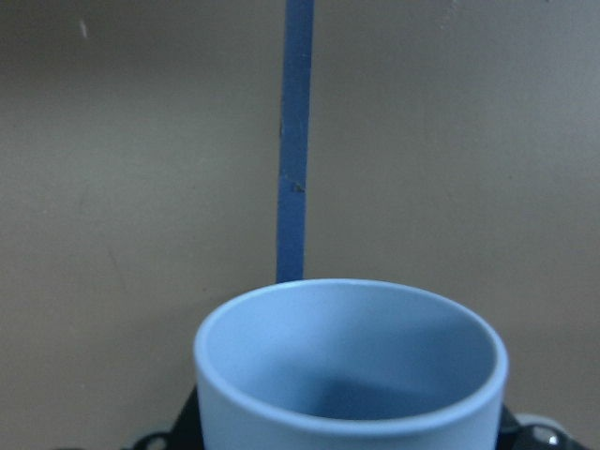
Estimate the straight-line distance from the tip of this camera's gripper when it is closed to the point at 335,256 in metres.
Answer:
0.047

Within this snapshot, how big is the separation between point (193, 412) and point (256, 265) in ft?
0.185

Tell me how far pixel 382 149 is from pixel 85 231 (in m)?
0.111

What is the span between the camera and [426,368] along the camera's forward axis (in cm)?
15.3

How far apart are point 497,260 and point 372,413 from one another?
0.074 metres

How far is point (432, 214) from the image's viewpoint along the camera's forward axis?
0.537 feet

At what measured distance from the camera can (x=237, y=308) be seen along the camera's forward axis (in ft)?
0.525

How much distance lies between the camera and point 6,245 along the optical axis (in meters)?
0.154

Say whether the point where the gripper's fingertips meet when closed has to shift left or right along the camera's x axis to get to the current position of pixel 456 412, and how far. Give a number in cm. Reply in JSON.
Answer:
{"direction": "right", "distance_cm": 2.7}

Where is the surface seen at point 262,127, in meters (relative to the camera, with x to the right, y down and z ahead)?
(-0.014, -0.036, 0.158)

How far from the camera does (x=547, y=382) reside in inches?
6.68

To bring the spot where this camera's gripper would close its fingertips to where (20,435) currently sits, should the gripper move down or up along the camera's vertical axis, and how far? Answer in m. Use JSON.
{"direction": "down", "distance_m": 0.018}

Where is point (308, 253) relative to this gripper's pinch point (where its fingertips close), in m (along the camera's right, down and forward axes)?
(-0.009, -0.048, 0.001)

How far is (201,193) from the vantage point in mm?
158

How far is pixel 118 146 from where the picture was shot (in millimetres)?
155

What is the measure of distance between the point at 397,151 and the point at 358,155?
14mm

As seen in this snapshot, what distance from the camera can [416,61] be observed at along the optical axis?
16.0 centimetres

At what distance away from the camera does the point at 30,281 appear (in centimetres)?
15.5

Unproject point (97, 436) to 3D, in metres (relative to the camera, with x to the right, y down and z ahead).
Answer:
(-0.075, 0.077, 0.159)

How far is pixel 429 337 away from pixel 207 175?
0.098m

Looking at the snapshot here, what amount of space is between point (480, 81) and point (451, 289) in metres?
0.079

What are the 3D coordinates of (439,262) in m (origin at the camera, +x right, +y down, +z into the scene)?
(0.052, 0.013, 0.165)
